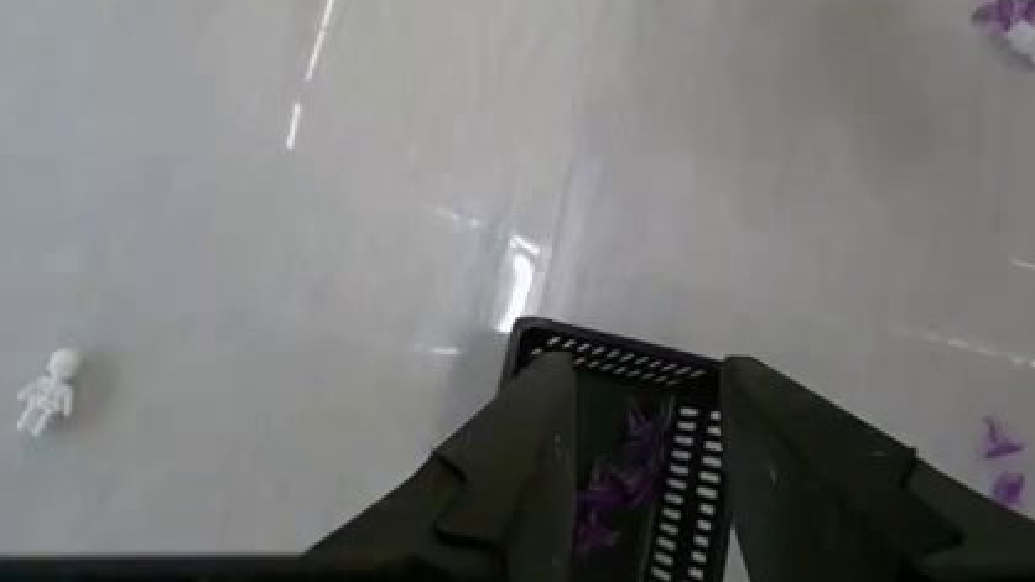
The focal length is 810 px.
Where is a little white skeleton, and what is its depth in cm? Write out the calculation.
Position in the image: (45, 395)
Edge pixels: (22, 430), (81, 362)
Size in the image = sqrt((81 - 22)^2 + (430 - 362)^2) = 90 px
Real size ≈ 3.4 cm
Depth = focal length * real size / size in the image = 810 * 3.4 / 90 = 30.6 cm
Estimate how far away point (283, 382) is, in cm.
35.0
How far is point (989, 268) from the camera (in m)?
0.473
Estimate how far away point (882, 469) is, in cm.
7.3
